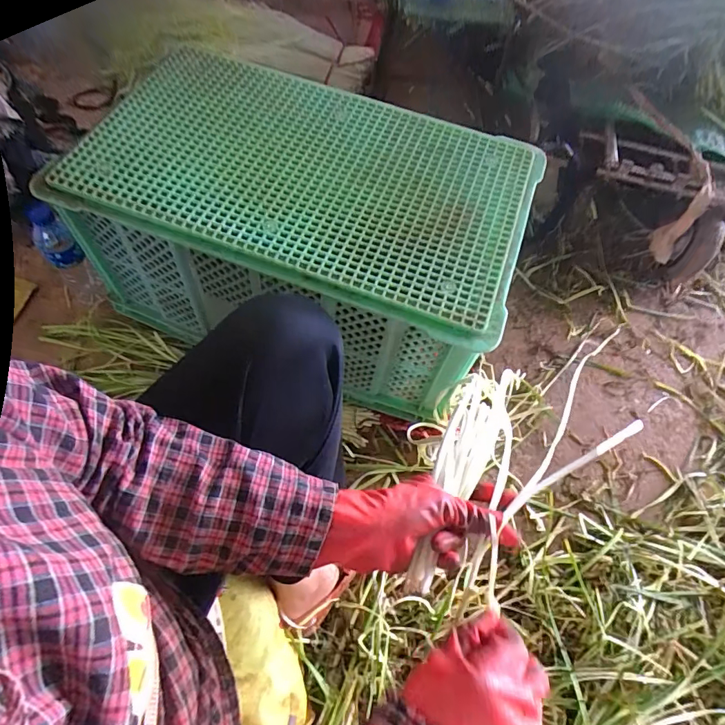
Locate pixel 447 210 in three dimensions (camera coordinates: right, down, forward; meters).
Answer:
(0.117, -0.209, 0.623)

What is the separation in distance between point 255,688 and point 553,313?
80.4cm

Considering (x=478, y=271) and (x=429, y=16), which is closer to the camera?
(x=478, y=271)

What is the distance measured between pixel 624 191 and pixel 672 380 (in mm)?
472

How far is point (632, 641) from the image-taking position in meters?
0.63

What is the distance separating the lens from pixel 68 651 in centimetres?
20.2

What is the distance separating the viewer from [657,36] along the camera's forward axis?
0.88 metres

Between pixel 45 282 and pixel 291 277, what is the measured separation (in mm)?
617

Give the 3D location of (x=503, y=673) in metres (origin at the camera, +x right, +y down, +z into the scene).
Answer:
(0.095, 0.211, 0.307)

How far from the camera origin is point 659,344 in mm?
911

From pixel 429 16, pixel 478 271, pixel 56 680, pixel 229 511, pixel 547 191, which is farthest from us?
pixel 429 16

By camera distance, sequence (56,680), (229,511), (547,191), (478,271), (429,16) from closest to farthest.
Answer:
(56,680)
(229,511)
(478,271)
(547,191)
(429,16)

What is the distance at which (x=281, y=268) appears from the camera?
0.56 metres

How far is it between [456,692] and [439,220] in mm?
518

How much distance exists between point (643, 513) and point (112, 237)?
36.60 inches

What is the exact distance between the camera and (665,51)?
90.1 centimetres

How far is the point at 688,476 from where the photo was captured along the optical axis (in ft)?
2.58

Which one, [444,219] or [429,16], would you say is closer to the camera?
[444,219]

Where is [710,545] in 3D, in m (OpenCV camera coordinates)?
(0.551, 0.290, 0.716)

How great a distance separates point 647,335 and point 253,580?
2.810 ft

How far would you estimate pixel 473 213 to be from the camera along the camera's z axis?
0.62 metres

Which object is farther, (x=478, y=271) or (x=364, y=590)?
(x=364, y=590)

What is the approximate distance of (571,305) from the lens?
0.94 m
